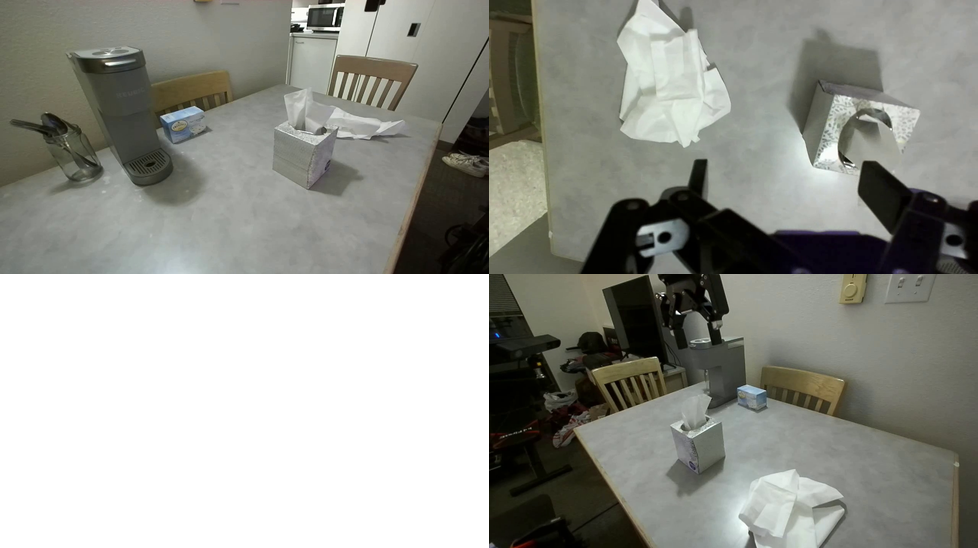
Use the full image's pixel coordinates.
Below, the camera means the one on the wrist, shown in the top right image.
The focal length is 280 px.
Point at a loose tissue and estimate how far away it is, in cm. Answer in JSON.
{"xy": [672, 88], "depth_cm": 49.6}
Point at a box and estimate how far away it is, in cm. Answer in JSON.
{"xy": [827, 146], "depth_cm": 40.2}
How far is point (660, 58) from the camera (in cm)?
49.4
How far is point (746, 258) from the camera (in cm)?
7.7
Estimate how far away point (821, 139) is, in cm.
40.0
